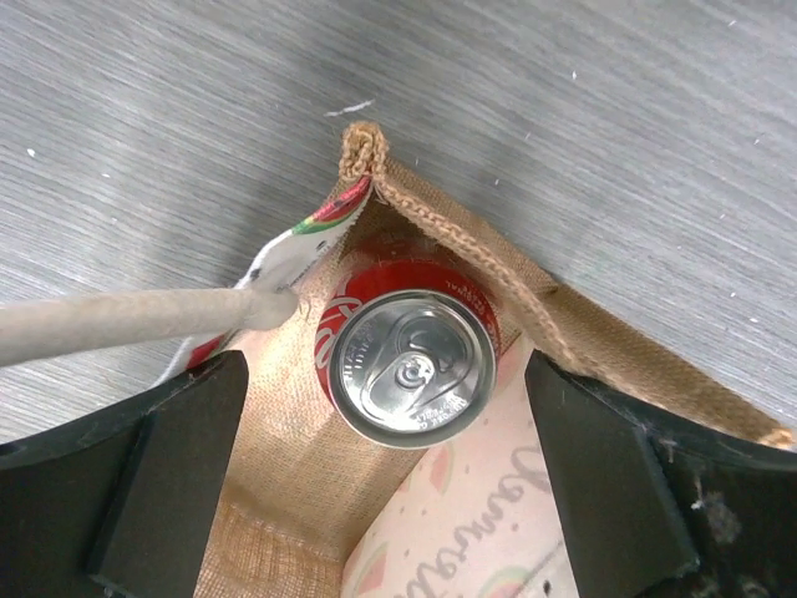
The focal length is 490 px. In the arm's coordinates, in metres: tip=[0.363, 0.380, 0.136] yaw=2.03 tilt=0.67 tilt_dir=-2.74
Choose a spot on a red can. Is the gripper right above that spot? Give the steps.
Red can: pixel (407, 343)
Where the gripper would land: (383, 350)
Gap right in the picture: about 0.008 m
Gap up in the picture: about 0.003 m
Picture right, in the arm's axes = (cos(yaw), sin(yaw)) = (cos(2.03), sin(2.03)) = (-0.443, 0.896)
Picture up, in the arm's axes = (-sin(yaw), cos(yaw)) = (-0.896, -0.443)
Move = gap right * picture right + gap up * picture up = 0.008 * (-0.443, 0.896) + 0.003 * (-0.896, -0.443) = (-0.006, 0.006) m
New position = tip + move = (0.363, 0.380) + (-0.006, 0.006) = (0.357, 0.386) m
Length of the move = sqrt((-0.006)^2 + 0.006^2) = 0.008 m
Lined up (within 0.02 m)? 0.008 < 0.02, so yes
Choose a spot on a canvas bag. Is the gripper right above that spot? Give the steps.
Canvas bag: pixel (308, 485)
Where the gripper would land: (383, 350)
Gap right in the picture: about -0.042 m
Gap up in the picture: about -0.117 m
Picture right, in the arm's axes = (cos(yaw), sin(yaw)) = (cos(2.03), sin(2.03)) = (-0.443, 0.896)
Picture up, in the arm's axes = (-sin(yaw), cos(yaw)) = (-0.896, -0.443)
Move = gap right * picture right + gap up * picture up = -0.042 * (-0.443, 0.896) + (-0.117) * (-0.896, -0.443) = (0.123, 0.014) m
New position = tip + move = (0.363, 0.380) + (0.123, 0.014) = (0.486, 0.394) m
Length of the move = sqrt(0.123^2 + 0.014^2) = 0.124 m
Lined up (within 0.02 m)? 0.124 >= 0.02, so no
